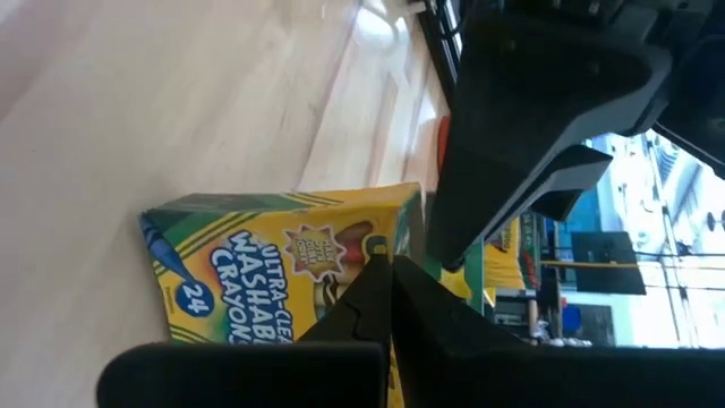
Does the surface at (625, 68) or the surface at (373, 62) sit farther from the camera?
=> surface at (373, 62)
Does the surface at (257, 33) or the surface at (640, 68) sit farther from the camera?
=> surface at (257, 33)
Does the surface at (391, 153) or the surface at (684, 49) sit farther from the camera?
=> surface at (391, 153)
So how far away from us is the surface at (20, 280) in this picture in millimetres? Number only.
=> 106
